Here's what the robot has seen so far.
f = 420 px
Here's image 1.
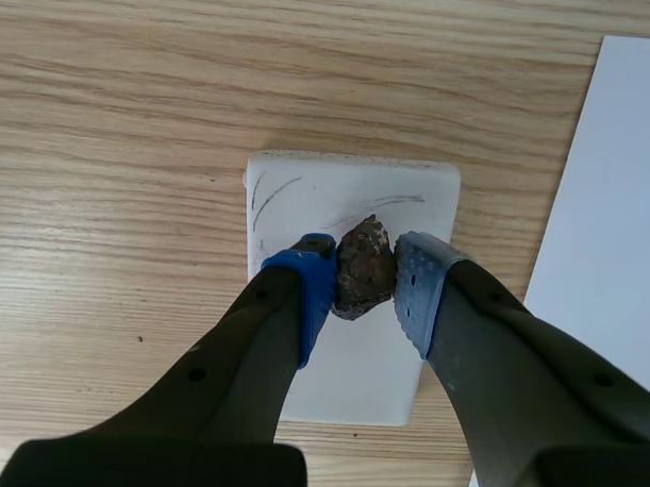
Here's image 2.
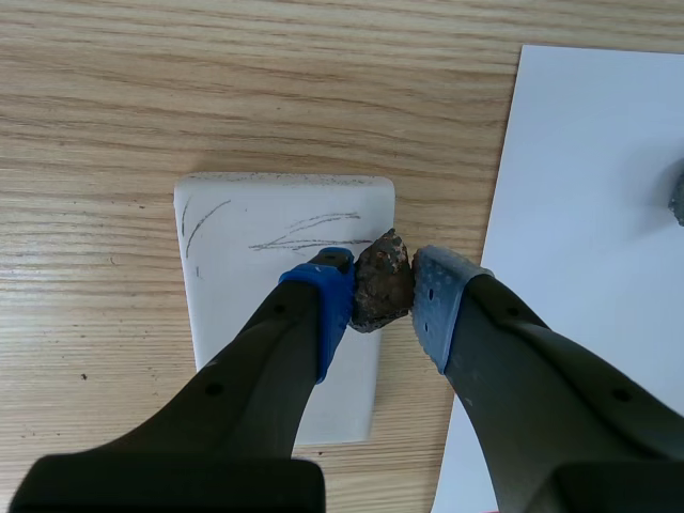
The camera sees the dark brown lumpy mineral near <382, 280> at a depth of 13.4 cm.
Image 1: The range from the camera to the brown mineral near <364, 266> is 13.3 cm.
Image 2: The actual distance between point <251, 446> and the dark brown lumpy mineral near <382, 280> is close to 7.1 cm.
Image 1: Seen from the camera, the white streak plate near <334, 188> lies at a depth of 11.9 cm.
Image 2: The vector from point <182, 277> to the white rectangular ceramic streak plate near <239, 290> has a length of 2.5 cm.
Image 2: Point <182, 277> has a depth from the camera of 13.5 cm.
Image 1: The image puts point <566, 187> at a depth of 12.9 cm.
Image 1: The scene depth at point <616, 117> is 12.0 cm.
